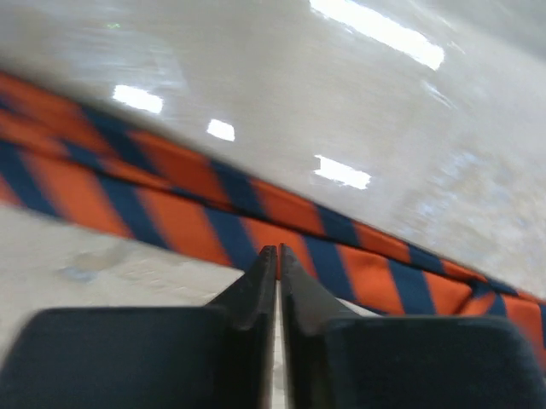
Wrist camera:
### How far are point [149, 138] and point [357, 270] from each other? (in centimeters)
My estimate is 13.5 cm.

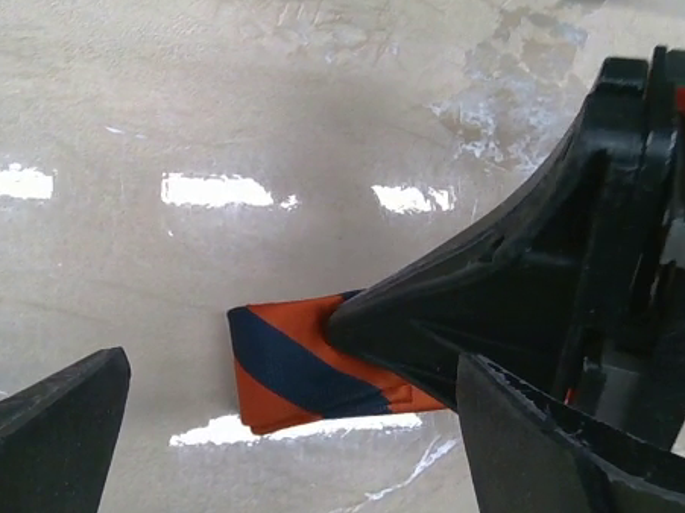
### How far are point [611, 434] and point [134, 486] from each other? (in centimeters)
My estimate is 17.9 cm.

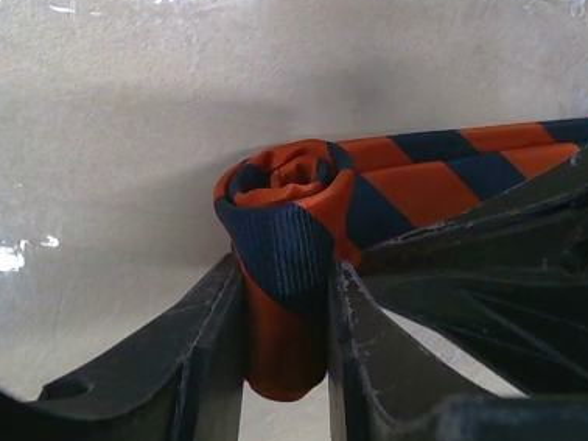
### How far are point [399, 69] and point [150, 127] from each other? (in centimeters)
My estimate is 8.5 cm.

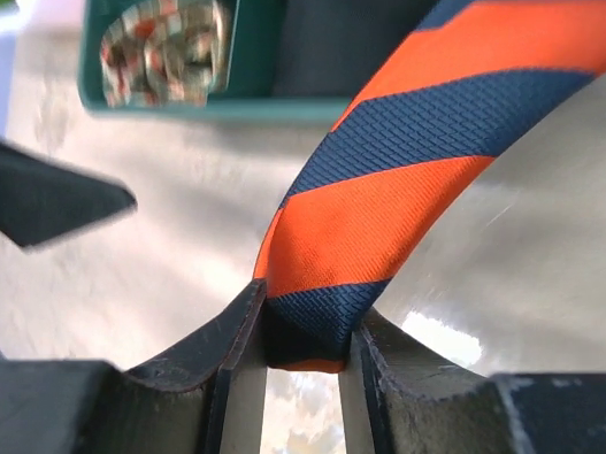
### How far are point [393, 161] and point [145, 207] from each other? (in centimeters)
My estimate is 30.9 cm.

